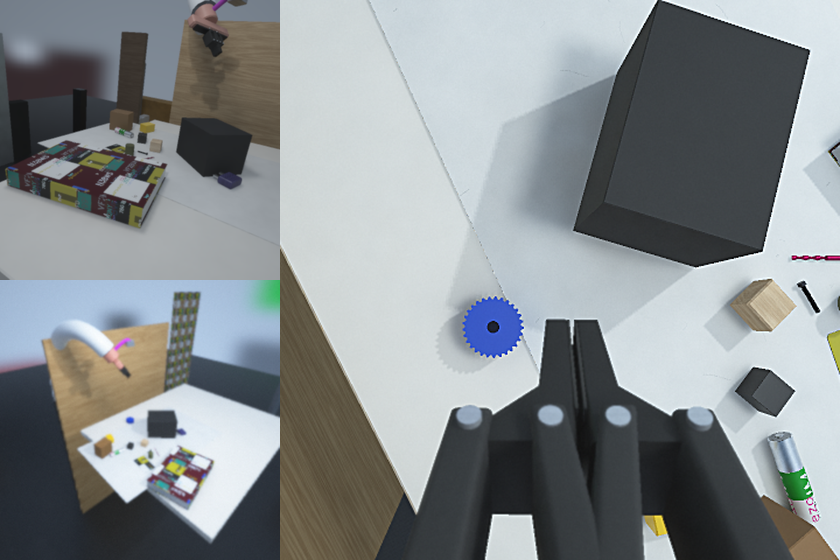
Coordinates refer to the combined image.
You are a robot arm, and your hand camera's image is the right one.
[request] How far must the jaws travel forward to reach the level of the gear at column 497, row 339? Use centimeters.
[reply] 18.5 cm along the approach axis.
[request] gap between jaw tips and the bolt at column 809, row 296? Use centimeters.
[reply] Close to 35.3 cm.
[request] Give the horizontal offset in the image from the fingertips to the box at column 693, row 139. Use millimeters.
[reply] Approximately 89 mm to the right.
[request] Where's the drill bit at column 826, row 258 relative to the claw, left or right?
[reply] Pretty sure it's right.
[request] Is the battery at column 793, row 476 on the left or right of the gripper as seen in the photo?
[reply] My answer: right.
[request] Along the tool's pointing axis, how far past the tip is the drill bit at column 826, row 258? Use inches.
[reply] 10.1 in.
